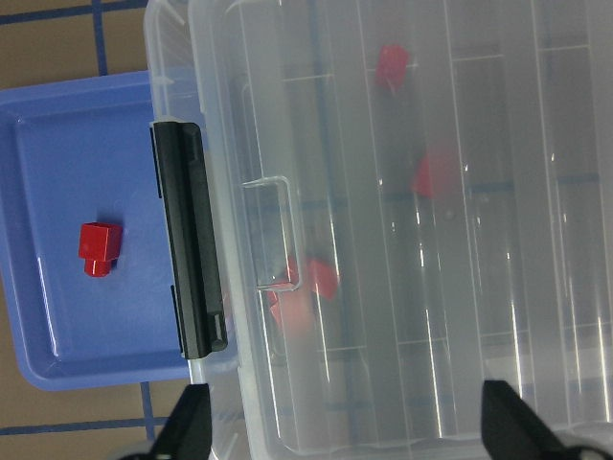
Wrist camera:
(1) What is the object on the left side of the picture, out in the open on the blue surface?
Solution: It is a small red block with a narrower end.
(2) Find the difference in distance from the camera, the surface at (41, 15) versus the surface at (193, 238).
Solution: About 6.3 inches.
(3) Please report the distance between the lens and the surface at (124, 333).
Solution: About 20.0 inches.
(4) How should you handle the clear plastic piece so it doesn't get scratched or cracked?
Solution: Grip it gently, without squeezing hard.
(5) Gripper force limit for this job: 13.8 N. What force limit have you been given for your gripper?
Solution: 13.8 N
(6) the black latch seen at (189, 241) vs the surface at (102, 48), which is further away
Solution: The surface at (102, 48).
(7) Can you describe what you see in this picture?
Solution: A clear ribbed plastic bin or lid with a black latch lies over part of a blue tray, with one red piece in the open and more red pieces showing through the plastic.
